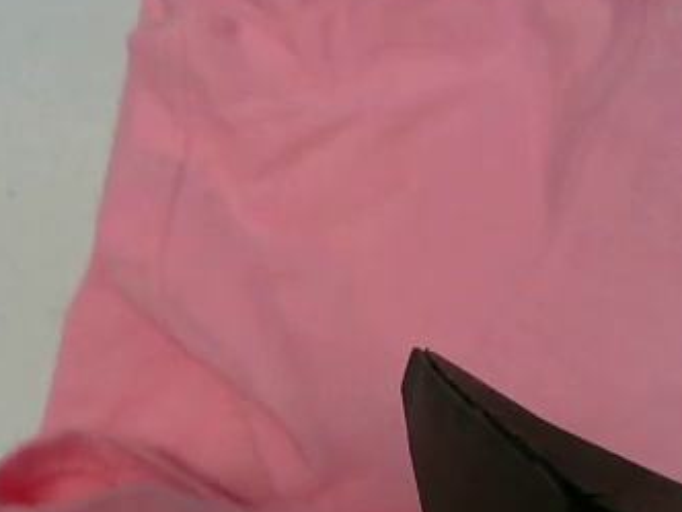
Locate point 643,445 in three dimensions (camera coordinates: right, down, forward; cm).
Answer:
(8.1, 5.2, 23.1)

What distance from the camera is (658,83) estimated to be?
255 mm

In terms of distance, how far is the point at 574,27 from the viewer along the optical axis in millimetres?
269

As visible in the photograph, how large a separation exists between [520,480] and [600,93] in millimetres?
186

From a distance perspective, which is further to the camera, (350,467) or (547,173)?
(547,173)

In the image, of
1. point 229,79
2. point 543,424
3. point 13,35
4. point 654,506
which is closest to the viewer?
point 654,506

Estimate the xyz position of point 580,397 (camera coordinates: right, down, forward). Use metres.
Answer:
(0.066, 0.040, 0.237)

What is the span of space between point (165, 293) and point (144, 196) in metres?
0.033

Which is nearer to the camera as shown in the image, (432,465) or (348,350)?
(432,465)

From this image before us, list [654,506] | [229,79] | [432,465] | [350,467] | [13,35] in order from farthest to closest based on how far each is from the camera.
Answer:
1. [13,35]
2. [229,79]
3. [350,467]
4. [432,465]
5. [654,506]

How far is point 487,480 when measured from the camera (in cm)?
11.1

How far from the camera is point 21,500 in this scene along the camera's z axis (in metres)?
0.227

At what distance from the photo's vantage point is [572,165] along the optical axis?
25.7cm

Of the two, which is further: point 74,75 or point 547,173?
point 74,75

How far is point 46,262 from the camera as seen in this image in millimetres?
286

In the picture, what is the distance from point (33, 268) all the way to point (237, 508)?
121 mm

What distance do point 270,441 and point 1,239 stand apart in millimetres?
133

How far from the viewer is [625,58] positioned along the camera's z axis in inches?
10.27

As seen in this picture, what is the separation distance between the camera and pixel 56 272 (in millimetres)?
284

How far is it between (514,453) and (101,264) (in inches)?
7.05

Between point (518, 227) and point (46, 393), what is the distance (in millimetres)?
169

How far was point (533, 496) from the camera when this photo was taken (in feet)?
0.313

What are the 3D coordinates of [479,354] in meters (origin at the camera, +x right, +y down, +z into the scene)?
(0.040, 0.029, 0.245)
